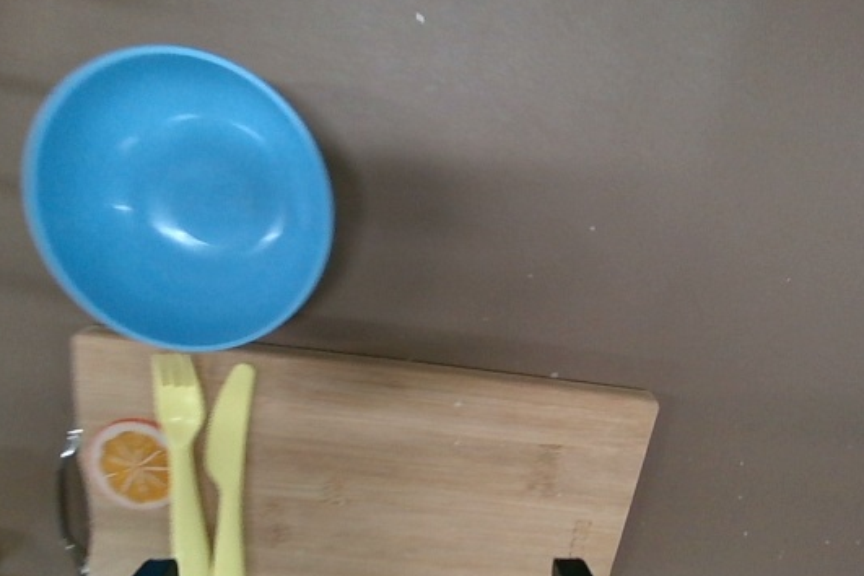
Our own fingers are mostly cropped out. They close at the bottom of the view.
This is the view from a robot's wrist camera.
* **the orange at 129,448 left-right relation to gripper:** Left.
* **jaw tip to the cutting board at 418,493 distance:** 22 centimeters.
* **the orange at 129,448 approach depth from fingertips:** 19 centimeters.
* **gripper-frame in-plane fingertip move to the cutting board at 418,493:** Right by 2 centimeters / down by 5 centimeters.
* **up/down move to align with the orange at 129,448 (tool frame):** Down by 2 centimeters.
